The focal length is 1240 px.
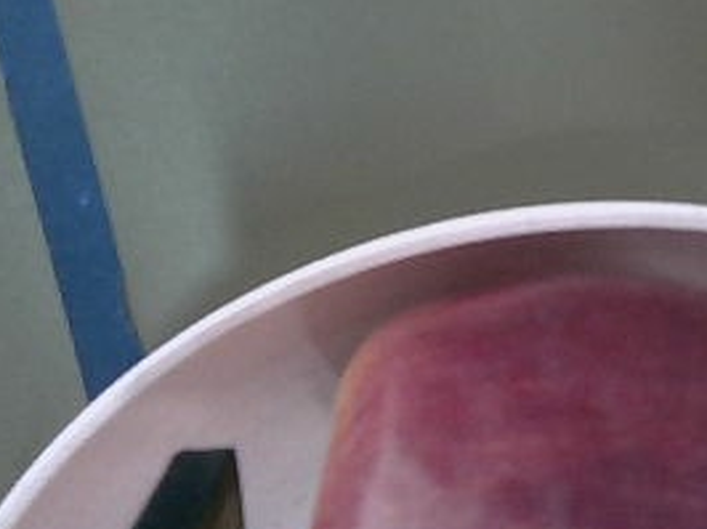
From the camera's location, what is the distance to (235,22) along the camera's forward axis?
0.179 m

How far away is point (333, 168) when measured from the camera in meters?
0.182

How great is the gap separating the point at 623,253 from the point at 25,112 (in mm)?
90

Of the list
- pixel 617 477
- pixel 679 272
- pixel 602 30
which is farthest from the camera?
pixel 602 30

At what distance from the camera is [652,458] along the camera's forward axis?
0.381 ft

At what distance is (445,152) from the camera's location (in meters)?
0.179

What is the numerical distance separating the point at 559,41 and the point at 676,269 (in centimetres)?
4.2

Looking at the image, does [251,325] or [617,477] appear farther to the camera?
[251,325]

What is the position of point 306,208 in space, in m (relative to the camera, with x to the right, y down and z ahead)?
(-0.007, -0.008, 0.184)

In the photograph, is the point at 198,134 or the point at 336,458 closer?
the point at 336,458

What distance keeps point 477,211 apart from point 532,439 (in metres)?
0.067

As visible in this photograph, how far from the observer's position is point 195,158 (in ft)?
0.605

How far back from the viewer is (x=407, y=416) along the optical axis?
0.413 feet

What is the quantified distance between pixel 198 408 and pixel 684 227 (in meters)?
0.067

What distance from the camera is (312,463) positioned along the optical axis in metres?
0.179

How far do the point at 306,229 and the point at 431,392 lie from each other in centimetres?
6.3

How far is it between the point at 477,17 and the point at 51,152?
6.5 centimetres

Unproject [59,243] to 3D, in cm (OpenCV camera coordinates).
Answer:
(-4.3, -0.3, 19.0)

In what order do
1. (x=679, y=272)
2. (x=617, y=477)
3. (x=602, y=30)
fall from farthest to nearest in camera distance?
(x=602, y=30)
(x=679, y=272)
(x=617, y=477)

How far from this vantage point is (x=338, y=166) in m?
0.182

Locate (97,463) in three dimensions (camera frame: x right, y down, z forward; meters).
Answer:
(-0.033, 0.026, 0.170)

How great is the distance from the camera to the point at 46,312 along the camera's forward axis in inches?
7.61

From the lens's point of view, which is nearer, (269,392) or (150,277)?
(269,392)
